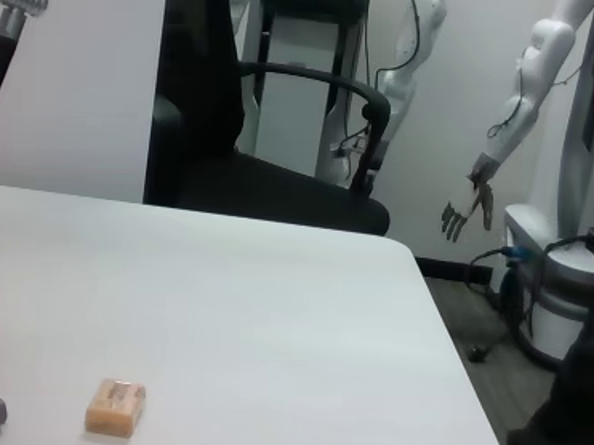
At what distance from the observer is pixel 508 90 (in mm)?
2876

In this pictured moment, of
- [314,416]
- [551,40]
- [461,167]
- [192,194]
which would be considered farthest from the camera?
[461,167]

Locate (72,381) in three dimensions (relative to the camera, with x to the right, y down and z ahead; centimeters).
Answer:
(-11.6, 8.2, 50.3)

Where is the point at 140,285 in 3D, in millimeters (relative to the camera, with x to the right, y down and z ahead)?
(-103, 42, 641)

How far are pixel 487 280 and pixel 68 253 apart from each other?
2.50 m

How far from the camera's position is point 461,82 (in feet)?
9.36

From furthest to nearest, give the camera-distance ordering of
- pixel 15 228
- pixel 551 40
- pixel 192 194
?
pixel 551 40 > pixel 192 194 > pixel 15 228

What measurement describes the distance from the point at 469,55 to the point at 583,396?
1492 millimetres

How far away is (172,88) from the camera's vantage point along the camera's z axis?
1.98 metres

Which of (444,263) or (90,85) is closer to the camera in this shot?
(90,85)

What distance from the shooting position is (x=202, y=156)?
206.1 centimetres

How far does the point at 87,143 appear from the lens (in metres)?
0.85

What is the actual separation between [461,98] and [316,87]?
53.2cm

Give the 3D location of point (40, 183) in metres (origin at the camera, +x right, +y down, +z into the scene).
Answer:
(-0.228, -0.035, 0.858)

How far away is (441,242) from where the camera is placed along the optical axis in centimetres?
302.1

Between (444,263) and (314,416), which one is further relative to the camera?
(444,263)

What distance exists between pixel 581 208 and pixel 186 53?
4.137 ft

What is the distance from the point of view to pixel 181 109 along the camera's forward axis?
1.99 meters

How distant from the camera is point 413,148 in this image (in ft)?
9.56

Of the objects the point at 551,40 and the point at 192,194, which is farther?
the point at 551,40

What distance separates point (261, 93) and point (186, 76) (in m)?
0.61

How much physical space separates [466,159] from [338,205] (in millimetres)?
1122

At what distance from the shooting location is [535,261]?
264.9cm
